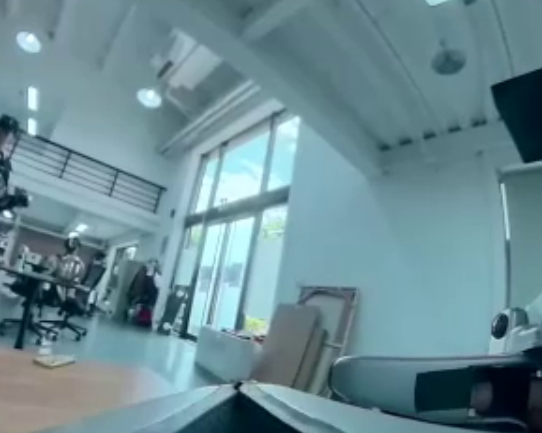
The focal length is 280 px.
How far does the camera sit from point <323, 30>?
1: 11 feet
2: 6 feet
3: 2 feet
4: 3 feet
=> 2: 6 feet
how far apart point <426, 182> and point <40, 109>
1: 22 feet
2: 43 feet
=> 1: 22 feet
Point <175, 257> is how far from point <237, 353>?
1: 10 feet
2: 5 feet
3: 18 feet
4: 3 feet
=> 1: 10 feet
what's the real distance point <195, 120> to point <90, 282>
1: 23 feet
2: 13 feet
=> 2: 13 feet
